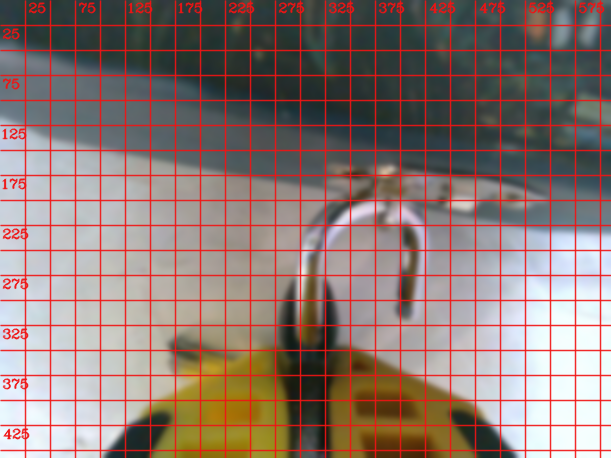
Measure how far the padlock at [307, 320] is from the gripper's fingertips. 0.029 metres, roughly.
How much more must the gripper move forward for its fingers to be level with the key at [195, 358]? 0.008 metres along the approach axis.
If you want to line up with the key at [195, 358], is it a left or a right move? Left, no doubt.
